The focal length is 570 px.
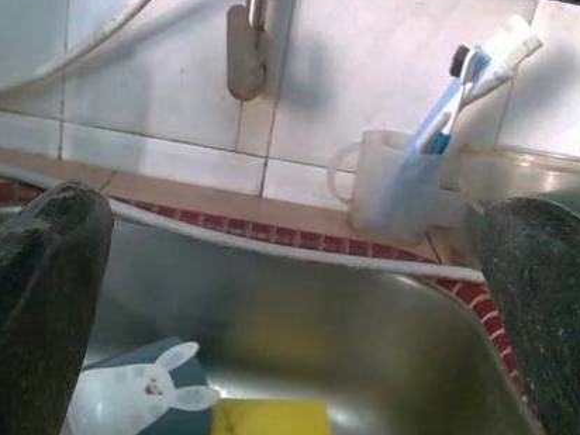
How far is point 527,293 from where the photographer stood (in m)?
0.09

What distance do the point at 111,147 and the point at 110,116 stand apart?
28 millimetres

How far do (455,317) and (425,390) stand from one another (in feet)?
0.19

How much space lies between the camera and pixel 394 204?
0.45 m

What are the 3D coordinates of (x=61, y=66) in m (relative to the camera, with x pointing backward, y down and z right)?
(-0.458, -0.127, -0.193)

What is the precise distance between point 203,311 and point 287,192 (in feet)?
0.43

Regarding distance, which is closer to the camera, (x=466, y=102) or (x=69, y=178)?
(x=466, y=102)

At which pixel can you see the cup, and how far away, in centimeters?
(133, 408), 37.1 centimeters

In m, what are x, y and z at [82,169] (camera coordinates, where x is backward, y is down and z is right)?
(-0.486, -0.042, -0.183)

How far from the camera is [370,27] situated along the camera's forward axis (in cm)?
45.9

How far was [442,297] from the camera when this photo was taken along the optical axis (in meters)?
0.42

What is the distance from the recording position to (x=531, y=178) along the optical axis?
0.39 meters

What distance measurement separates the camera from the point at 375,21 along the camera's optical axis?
45.8cm

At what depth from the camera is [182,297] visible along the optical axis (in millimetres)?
451

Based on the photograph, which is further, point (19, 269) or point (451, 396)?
point (451, 396)

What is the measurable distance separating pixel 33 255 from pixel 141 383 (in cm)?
33.8

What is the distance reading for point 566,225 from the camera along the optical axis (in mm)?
87

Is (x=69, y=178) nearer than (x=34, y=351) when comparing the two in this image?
No
